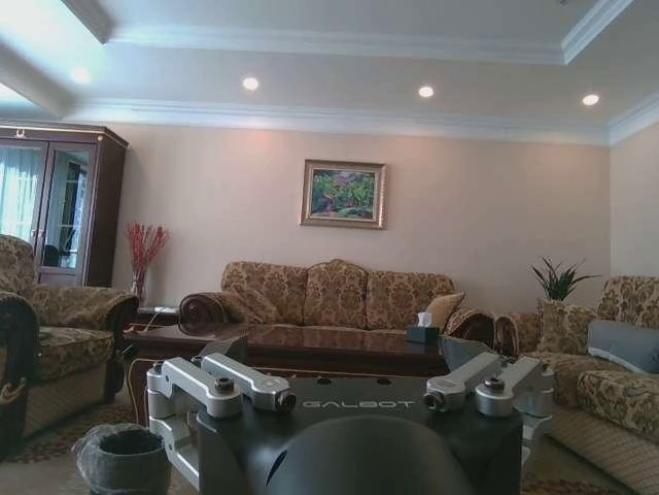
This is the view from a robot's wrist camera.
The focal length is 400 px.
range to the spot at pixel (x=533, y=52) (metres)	2.93
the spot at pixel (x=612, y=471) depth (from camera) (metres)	1.67
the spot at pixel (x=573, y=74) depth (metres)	3.07
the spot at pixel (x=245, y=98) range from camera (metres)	3.81
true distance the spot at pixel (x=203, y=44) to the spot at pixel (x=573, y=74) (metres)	2.84
